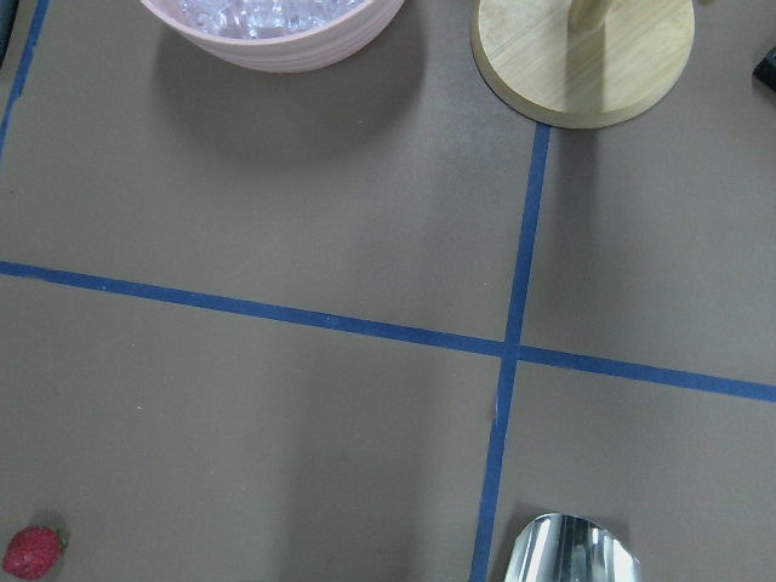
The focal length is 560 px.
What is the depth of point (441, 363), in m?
0.37
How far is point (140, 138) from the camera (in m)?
0.42
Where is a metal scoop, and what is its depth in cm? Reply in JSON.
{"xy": [561, 548], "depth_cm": 33.8}
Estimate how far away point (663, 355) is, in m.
0.36
